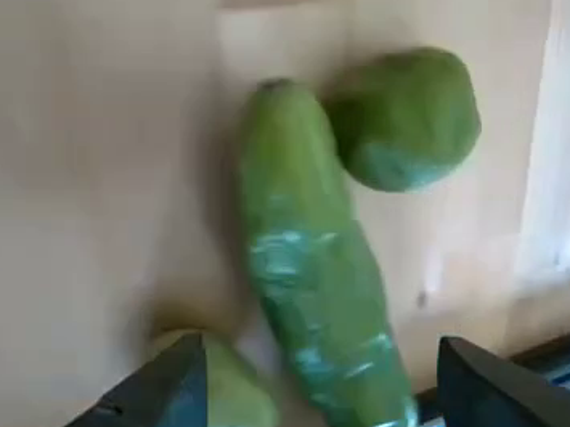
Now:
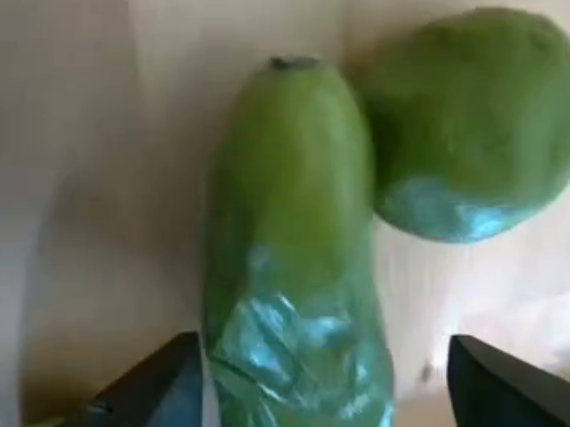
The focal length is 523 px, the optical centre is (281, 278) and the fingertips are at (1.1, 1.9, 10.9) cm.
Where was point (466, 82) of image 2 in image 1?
[403, 87]
